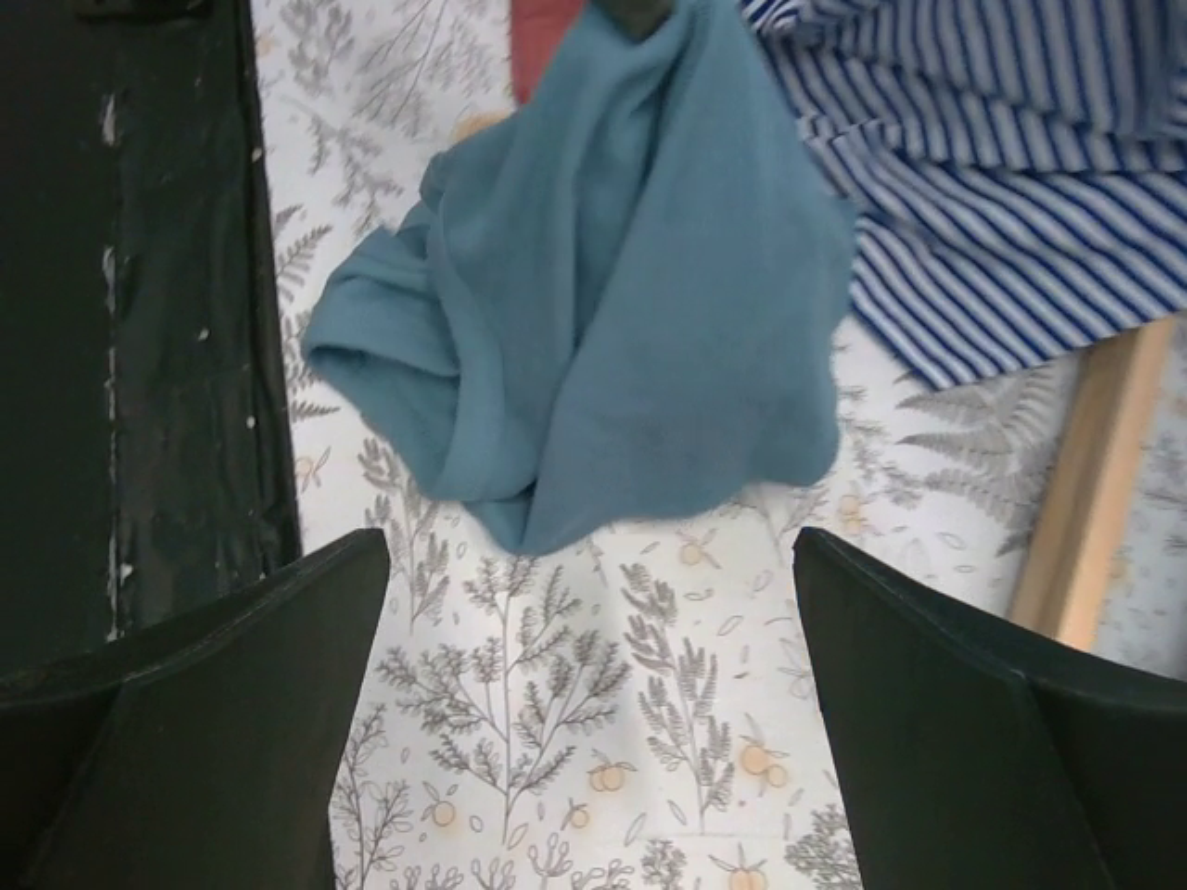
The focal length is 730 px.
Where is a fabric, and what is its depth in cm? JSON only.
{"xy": [627, 325], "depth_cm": 24.0}
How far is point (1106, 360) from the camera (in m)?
0.33
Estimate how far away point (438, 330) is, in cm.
31.3
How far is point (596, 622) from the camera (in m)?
0.31
